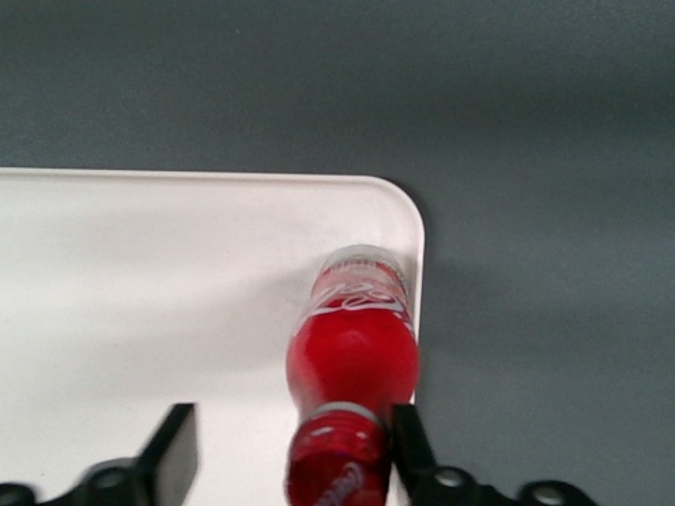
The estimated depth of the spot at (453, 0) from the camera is 278 millimeters.
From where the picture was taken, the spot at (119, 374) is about 328 millimeters away.
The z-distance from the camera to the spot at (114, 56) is 288 millimeters.
